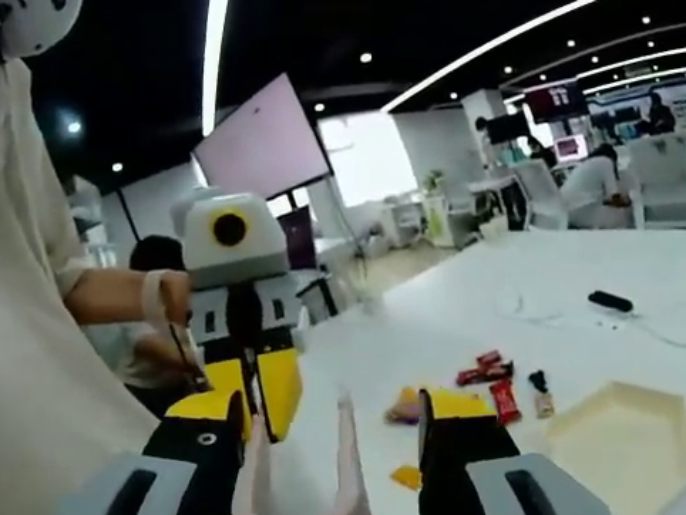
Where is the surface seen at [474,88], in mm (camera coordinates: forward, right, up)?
(5188, 2805, 3515)

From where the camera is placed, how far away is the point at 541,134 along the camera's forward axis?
4153 millimetres

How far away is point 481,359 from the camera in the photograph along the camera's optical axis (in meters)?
0.459

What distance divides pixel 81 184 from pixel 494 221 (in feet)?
13.033

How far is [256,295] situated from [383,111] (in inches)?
241.86

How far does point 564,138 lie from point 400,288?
2527 millimetres

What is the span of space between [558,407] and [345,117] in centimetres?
580.8

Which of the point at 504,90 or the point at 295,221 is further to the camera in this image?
the point at 504,90

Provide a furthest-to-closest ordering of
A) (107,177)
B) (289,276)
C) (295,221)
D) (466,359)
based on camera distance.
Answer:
1. (107,177)
2. (295,221)
3. (466,359)
4. (289,276)

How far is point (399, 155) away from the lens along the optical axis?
564.6cm

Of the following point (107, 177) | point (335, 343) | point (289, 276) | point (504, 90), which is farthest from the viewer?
point (504, 90)

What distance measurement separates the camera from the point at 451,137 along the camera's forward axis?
595.2cm

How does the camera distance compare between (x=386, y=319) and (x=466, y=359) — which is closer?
(x=466, y=359)

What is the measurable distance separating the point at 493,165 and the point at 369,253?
2.536m

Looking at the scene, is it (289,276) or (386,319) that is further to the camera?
(386,319)

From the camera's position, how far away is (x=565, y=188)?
1592 millimetres

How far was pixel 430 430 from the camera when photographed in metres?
0.078

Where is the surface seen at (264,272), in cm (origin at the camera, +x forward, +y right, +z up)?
(21.5, -5.8, -1.1)

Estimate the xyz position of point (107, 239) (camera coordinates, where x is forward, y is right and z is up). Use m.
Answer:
(2.898, -2.906, 0.207)

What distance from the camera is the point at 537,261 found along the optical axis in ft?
2.546

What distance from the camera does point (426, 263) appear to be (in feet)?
12.502

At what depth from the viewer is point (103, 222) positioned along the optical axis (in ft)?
8.866

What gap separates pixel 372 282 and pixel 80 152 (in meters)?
4.270
